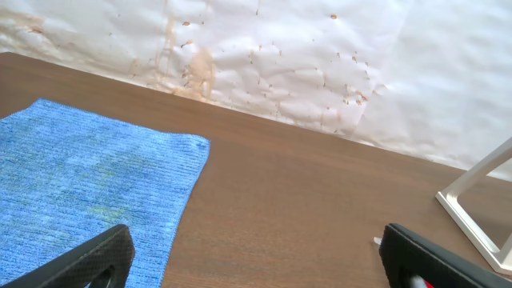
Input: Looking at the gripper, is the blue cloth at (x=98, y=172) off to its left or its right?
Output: left
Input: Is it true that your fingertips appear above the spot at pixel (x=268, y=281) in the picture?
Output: yes
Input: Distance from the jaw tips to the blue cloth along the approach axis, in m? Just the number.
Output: 0.194
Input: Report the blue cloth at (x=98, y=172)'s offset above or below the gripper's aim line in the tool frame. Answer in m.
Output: 0.103 down
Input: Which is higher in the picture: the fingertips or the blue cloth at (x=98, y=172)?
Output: the blue cloth at (x=98, y=172)
